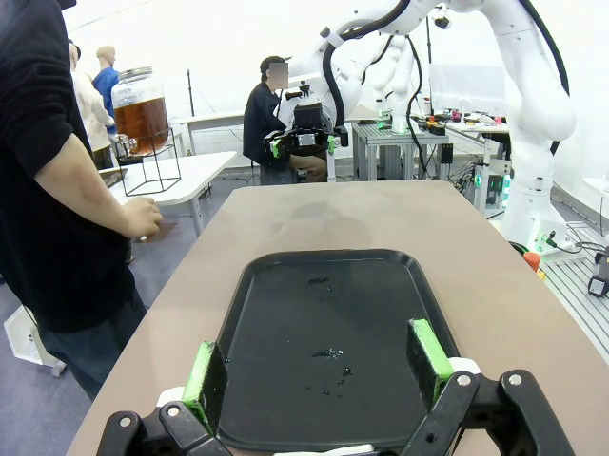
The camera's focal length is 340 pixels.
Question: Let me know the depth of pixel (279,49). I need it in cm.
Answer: 344 cm, roughly.

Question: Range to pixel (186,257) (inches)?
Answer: The depth is 23 in.

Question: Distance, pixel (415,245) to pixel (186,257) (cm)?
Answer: Straight line: 41 cm.

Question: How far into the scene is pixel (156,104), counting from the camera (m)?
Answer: 0.85 m or so.

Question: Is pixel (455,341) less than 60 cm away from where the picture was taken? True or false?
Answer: True

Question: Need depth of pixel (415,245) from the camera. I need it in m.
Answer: Depth: 0.59 m.

